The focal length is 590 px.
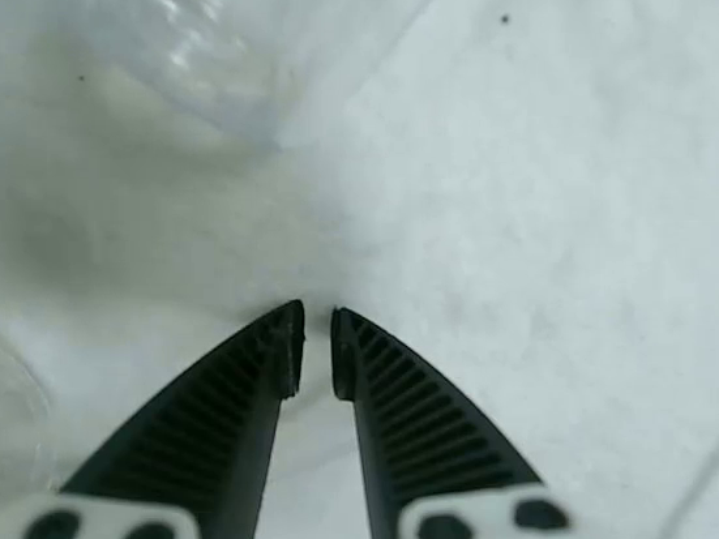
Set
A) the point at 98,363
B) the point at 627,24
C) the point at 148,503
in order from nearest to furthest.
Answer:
the point at 148,503 → the point at 627,24 → the point at 98,363

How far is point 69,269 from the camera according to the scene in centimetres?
13.5

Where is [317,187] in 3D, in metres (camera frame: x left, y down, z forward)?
(0.009, -0.018, 0.130)

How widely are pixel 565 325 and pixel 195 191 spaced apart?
93mm

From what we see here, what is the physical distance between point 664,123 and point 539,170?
0.085 feet

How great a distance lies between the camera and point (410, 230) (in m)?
0.134

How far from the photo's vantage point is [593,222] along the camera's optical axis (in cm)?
13.3

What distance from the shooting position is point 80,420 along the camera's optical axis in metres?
0.152

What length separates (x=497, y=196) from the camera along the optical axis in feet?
0.429

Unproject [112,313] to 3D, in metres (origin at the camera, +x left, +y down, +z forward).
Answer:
(0.060, 0.011, 0.142)

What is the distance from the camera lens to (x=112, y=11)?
11.0 centimetres

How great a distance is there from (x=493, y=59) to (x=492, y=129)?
1.4cm

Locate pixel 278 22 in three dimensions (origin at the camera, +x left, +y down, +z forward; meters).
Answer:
(0.015, -0.046, 0.110)

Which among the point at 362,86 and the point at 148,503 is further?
the point at 362,86

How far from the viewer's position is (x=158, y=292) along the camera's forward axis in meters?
0.138

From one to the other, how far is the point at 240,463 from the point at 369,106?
73mm

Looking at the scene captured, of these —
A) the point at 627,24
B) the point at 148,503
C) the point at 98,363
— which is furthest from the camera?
the point at 98,363

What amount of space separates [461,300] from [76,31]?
10.0cm

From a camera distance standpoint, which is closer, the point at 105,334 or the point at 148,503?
the point at 148,503

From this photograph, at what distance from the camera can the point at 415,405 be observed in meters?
0.102

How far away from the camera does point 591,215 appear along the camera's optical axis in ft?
0.436

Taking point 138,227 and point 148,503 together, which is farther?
point 138,227

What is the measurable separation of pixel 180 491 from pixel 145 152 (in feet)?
0.234
